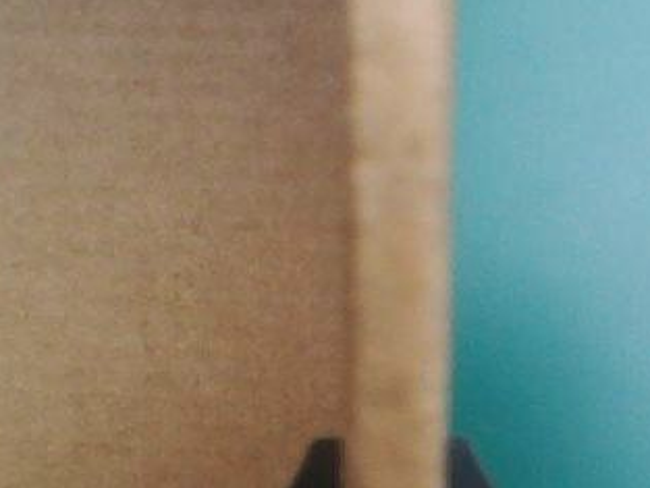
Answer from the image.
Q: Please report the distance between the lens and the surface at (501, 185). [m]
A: 0.367 m, roughly.
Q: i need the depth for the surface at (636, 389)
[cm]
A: Approximately 34.0 cm.
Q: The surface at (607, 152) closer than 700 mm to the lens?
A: Yes
